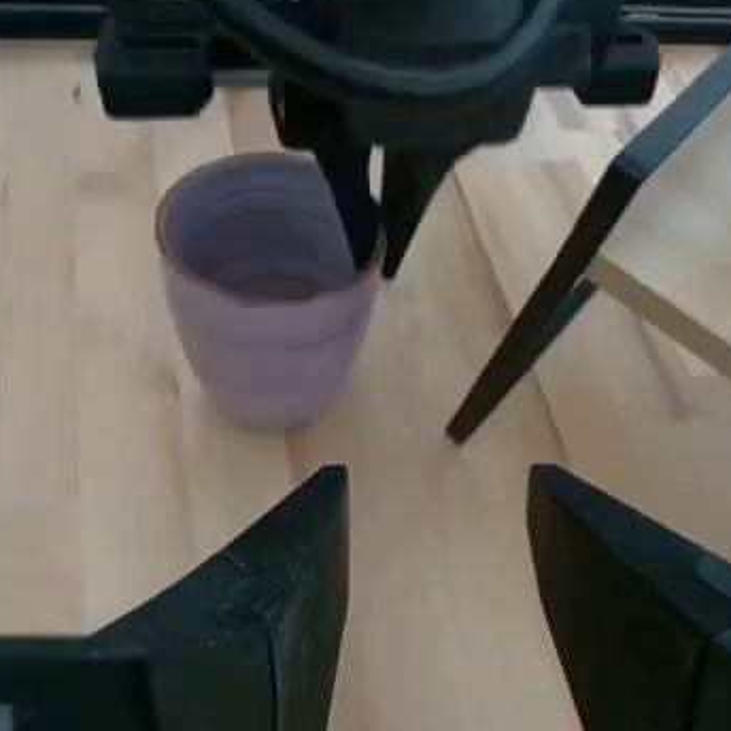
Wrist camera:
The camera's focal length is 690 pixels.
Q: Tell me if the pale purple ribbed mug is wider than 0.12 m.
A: no
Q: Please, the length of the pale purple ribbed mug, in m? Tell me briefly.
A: About 0.120 m, I think.
